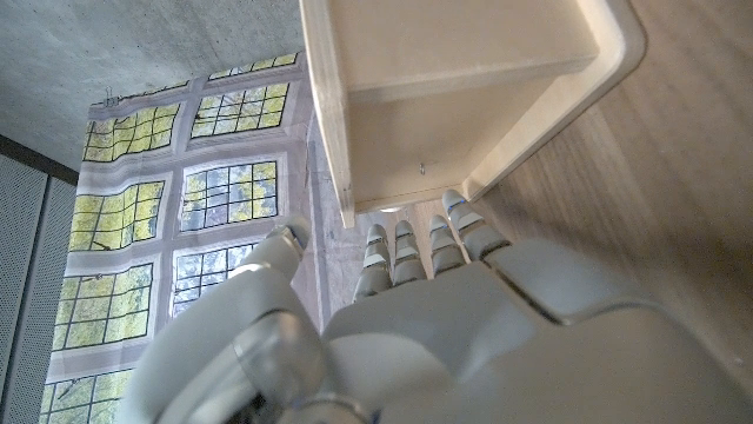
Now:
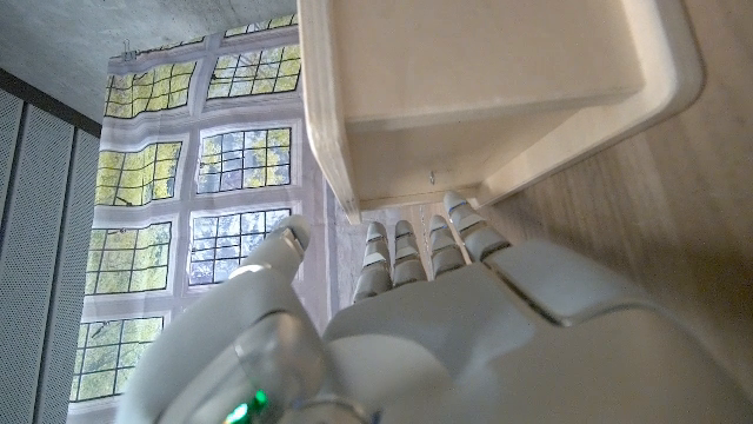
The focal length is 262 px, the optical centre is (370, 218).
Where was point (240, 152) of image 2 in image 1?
[225, 187]
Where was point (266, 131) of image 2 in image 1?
[252, 165]
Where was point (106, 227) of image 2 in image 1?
[80, 275]
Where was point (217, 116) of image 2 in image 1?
[201, 153]
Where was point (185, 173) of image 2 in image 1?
[168, 212]
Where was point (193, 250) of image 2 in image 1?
[176, 290]
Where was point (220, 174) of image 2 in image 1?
[205, 211]
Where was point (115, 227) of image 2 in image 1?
[91, 274]
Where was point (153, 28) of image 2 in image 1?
[136, 76]
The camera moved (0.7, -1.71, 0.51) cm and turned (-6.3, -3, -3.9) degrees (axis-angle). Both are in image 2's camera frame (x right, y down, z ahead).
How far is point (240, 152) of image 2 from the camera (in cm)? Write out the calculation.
Same point in image 1: (225, 187)
Lens distortion: small
Without the rotation = (225, 187) rotated by (6.3, 3, 3.9) degrees = (243, 149)
Shift in x = 243 − 240 = 3 px, too small to triangulate
Depth ≈ 76.0 cm
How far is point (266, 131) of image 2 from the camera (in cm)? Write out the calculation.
Same point in image 1: (252, 165)
Lens distortion: small
Without the rotation = (252, 165) rotated by (6.3, 3, 3.9) degrees = (270, 128)
Shift in x = 270 − 266 = 4 px, too small to triangulate
Depth ≈ 77.3 cm
